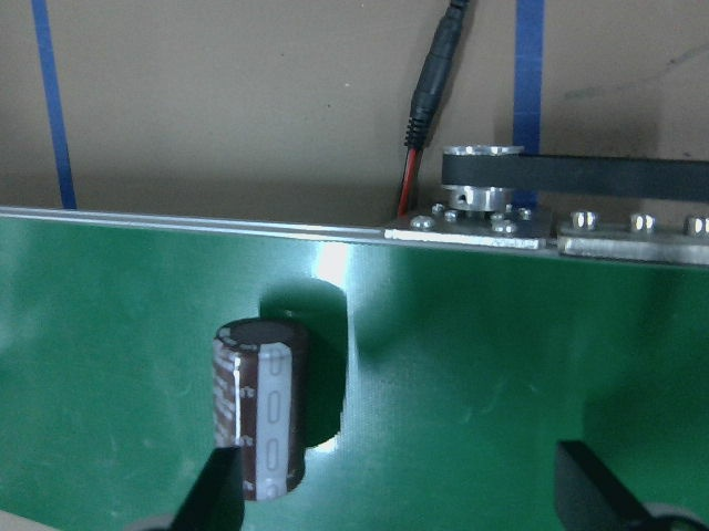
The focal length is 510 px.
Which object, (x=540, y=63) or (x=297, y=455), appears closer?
(x=297, y=455)

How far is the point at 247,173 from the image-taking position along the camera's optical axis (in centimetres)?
24.5

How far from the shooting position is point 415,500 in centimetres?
17.6

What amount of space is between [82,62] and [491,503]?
0.914 ft

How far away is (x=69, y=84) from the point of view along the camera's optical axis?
27.0cm

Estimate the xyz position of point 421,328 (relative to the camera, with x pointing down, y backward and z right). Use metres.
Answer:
(0.021, -0.161, 0.019)

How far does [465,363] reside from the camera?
15.9 centimetres

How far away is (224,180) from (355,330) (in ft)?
0.400

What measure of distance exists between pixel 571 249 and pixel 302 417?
0.101 metres

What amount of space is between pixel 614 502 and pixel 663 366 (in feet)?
0.150

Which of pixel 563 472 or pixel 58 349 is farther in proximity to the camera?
pixel 58 349

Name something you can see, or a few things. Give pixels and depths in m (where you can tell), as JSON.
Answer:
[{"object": "capacitor", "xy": [260, 408], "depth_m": 0.160}, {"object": "red wire", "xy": [408, 179]}]

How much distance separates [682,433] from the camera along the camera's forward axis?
0.142m

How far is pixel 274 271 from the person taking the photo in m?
0.173

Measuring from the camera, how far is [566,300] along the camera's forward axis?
0.144 metres

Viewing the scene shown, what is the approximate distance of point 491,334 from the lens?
154mm

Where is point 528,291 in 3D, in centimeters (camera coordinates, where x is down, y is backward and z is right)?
(0.8, -14.7, 4.8)

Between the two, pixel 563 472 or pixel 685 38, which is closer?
pixel 563 472
